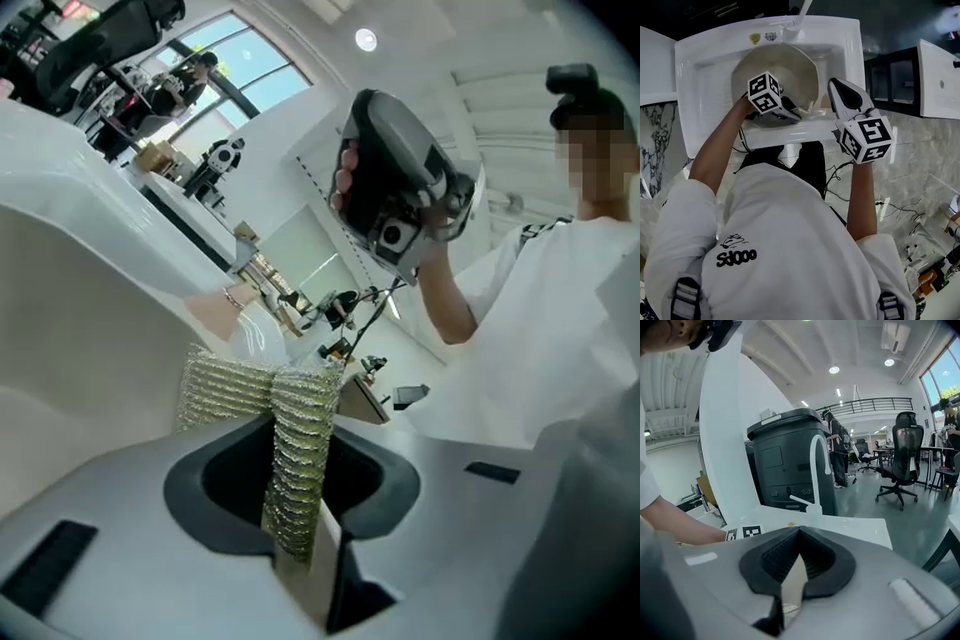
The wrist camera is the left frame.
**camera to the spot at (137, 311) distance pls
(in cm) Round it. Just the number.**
9

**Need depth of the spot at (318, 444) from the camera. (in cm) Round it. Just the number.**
8

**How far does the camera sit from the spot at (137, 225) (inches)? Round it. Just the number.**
5

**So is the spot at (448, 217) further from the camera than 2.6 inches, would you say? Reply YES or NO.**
YES

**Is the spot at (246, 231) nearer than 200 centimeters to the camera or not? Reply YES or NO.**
NO

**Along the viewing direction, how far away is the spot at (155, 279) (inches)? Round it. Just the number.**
6

